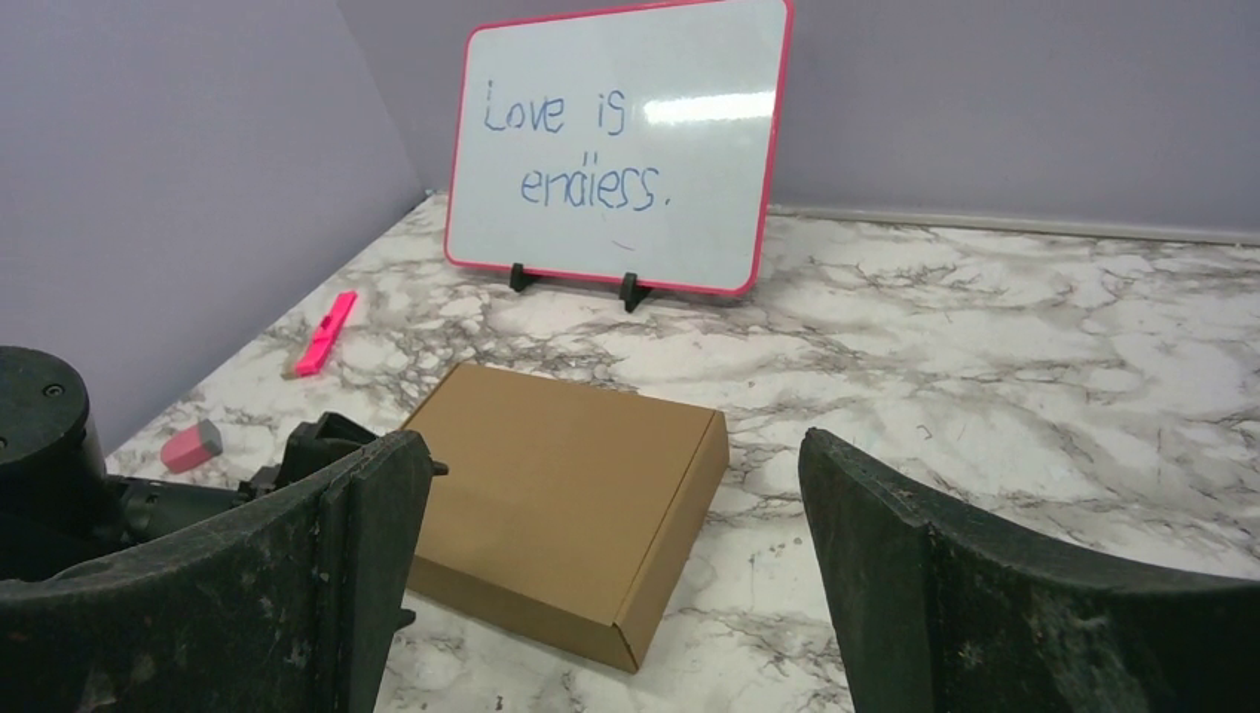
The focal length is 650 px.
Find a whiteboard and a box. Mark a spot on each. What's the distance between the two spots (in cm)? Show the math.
Whiteboard: pixel (618, 100), depth: about 70.4 cm
Box: pixel (566, 511), depth: about 44.6 cm
Difference across the image: about 39.1 cm
Depth difference = 70.4 - 44.6 = 25.8 cm
Distance = sqrt(difference across the image^2 + depth difference^2) = sqrt(39.1^2 + 25.8^2) = 46.8 cm
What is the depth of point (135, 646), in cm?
6.3
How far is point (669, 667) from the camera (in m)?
0.416
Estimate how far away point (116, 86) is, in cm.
70.7
